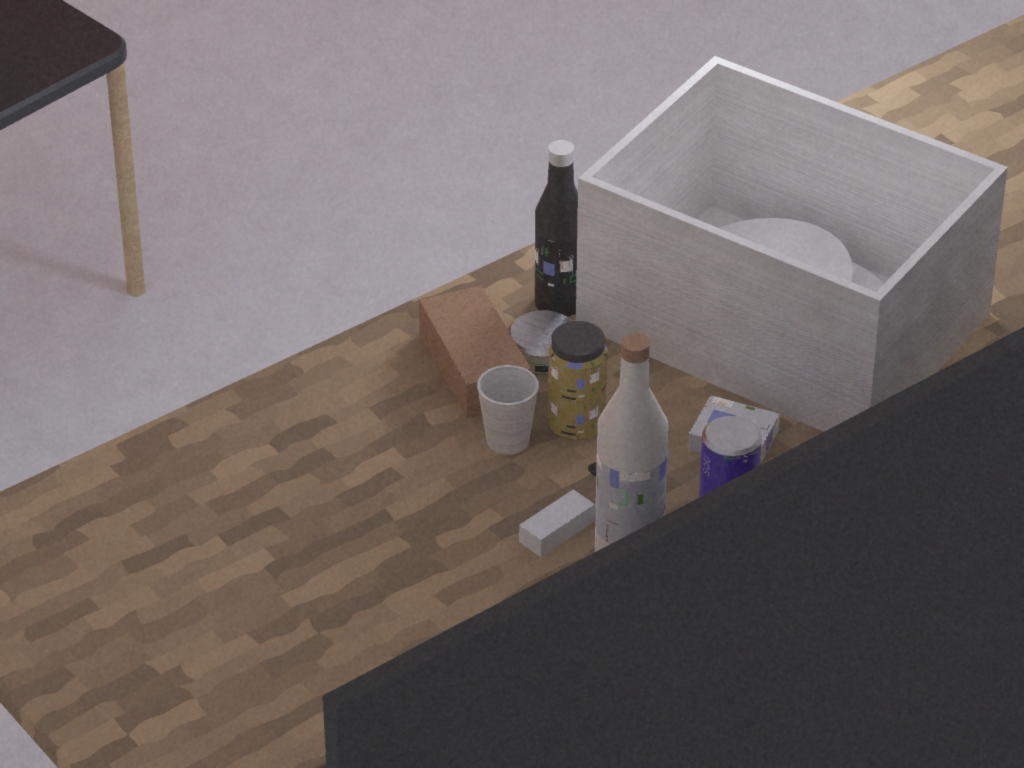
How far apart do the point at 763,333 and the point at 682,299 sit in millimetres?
110

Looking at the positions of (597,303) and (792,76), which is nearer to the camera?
(597,303)

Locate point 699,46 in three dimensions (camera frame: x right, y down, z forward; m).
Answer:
(0.320, -0.576, 5.628)

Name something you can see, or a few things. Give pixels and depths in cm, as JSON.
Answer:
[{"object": "bottle", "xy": [557, 234], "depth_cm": 388.8}, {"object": "cup", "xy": [507, 407], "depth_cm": 372.0}]

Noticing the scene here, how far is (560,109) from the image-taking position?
5.487 m

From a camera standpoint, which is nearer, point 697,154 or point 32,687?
point 32,687

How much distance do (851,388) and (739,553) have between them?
2.575 feet

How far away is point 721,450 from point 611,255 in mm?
355

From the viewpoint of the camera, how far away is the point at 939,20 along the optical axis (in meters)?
5.688

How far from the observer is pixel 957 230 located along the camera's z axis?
376.9 centimetres

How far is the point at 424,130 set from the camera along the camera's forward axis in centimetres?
544.1

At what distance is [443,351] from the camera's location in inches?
151.89

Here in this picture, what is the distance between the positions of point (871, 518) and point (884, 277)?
0.963 m

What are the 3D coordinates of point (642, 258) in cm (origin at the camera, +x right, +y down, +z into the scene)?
(15.1, -14.6, 382.7)

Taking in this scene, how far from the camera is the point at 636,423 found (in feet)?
11.479

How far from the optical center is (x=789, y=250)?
399.4cm

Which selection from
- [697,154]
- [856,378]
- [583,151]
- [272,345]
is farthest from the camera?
[583,151]

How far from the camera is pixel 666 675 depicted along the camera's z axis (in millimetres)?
3027
